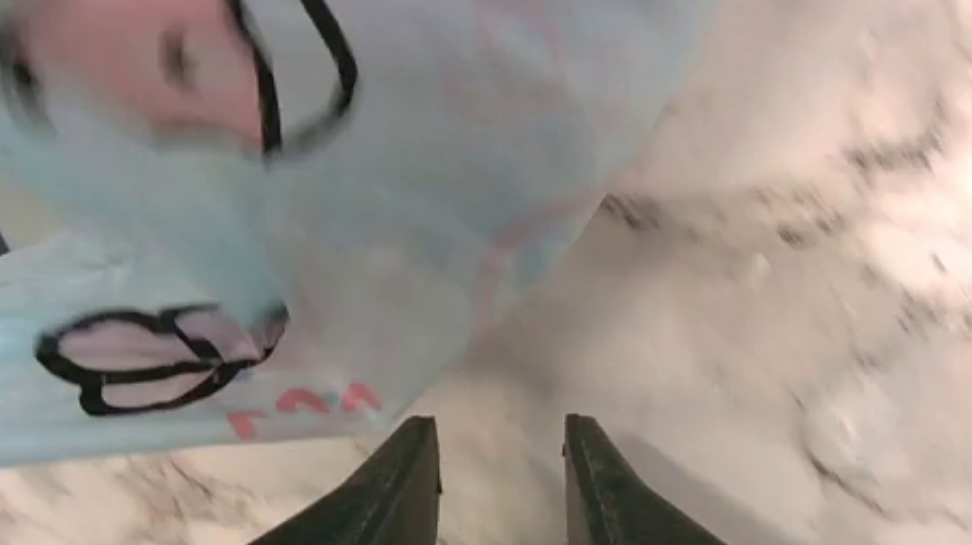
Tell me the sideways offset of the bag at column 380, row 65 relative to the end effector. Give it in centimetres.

From here, 1.3 cm to the left.

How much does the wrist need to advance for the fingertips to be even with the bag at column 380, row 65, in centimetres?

The bag at column 380, row 65 is 1.0 cm ahead.

